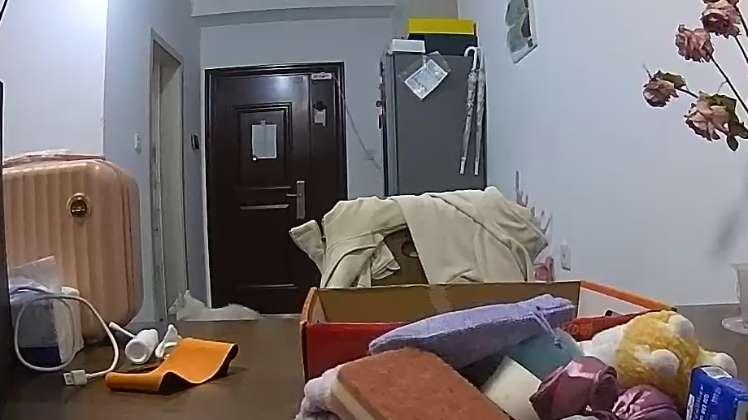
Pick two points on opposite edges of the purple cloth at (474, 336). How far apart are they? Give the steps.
Actual size: about 3.6 cm
Opposite edges: (467, 309), (480, 360)
Size in the image = sqrt((480 - 467)^2 + (360 - 309)^2) = 53 px
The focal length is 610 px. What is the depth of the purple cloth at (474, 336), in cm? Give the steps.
Distance = focal length * actual size / size in the image = 610 * 3.6 / 53 = 41.4 cm
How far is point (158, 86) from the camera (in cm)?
396.0
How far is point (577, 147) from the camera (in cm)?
194.3
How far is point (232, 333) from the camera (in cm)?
79.0
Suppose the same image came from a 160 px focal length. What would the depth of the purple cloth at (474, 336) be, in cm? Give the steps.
Distance = focal length * actual size / size in the image = 160 * 3.6 / 53 = 10.9 cm
